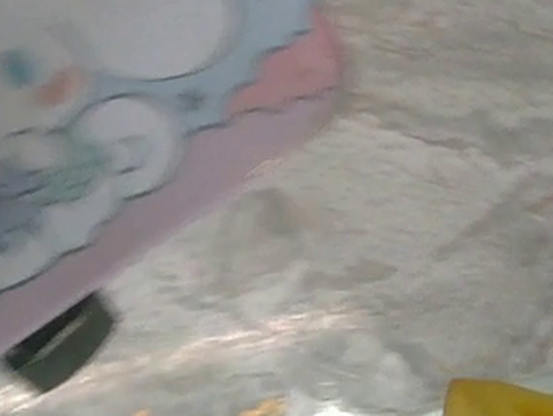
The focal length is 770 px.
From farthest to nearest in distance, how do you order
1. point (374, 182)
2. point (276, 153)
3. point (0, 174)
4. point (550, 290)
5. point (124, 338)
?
1. point (550, 290)
2. point (374, 182)
3. point (124, 338)
4. point (276, 153)
5. point (0, 174)

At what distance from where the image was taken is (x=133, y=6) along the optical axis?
5.97 inches

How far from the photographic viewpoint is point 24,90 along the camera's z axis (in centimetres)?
14.4

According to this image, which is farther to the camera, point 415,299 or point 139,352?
point 415,299

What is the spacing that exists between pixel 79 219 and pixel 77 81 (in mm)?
28

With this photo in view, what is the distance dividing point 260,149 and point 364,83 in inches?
4.23

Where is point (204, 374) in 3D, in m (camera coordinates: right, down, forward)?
(-0.024, 0.052, 0.248)

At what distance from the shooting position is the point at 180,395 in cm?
24.5

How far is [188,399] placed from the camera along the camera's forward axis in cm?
24.6

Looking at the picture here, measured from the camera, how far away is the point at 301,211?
0.258 meters

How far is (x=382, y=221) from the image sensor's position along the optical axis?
273 millimetres

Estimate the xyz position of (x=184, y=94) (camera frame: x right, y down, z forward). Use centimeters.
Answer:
(-1.9, -2.4, 15.9)

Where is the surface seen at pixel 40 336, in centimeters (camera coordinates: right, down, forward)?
(-6.5, 3.5, 20.8)

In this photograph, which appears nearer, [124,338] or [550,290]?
[124,338]

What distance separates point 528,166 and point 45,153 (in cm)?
20.9

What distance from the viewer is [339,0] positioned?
0.258 m

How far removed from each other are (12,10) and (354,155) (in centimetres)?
14.8

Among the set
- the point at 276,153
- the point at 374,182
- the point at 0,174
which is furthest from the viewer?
the point at 374,182

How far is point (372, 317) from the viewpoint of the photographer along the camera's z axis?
0.275m

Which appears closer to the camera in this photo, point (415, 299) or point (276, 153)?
point (276, 153)

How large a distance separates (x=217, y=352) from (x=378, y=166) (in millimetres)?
84

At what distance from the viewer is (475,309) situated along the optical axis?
29.5 centimetres
